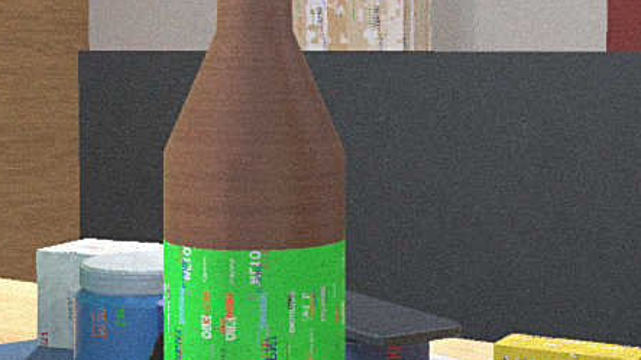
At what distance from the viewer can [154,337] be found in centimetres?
72.2

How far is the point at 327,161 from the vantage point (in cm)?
51.4

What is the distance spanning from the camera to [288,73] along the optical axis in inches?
20.27

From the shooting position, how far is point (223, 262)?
50.4 cm

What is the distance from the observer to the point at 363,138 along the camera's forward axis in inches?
50.09

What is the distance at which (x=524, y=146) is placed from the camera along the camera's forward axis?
3.858ft

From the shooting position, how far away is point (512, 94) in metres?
1.178
